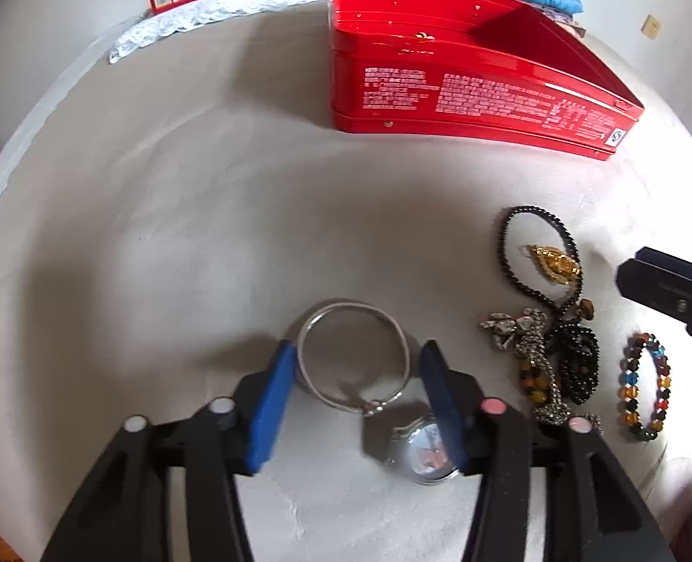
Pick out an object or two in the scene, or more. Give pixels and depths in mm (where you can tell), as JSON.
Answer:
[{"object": "watch", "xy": [418, 451], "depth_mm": 103}, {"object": "silver ring bangle", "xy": [355, 356]}, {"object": "bed cover", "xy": [158, 246], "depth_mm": 142}]

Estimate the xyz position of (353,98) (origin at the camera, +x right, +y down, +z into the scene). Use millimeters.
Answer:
(3, -103, 150)

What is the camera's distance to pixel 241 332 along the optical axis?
126 mm

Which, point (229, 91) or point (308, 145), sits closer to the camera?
point (308, 145)

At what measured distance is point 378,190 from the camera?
15.5 cm

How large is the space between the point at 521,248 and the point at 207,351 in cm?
16.3

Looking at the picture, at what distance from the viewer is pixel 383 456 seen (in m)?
0.107

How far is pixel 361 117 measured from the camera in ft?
0.534

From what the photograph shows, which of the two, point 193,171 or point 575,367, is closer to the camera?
point 575,367

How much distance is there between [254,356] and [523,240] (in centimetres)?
14.7

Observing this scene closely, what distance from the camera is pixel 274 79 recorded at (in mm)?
201

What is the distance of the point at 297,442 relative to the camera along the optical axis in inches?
4.31

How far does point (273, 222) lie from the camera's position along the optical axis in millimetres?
147

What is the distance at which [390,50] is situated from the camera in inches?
4.74

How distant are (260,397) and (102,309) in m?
0.118

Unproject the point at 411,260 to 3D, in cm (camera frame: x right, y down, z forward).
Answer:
(3.0, -0.9, 14.0)

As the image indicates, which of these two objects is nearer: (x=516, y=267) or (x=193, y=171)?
(x=516, y=267)

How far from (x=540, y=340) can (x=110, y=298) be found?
220 mm
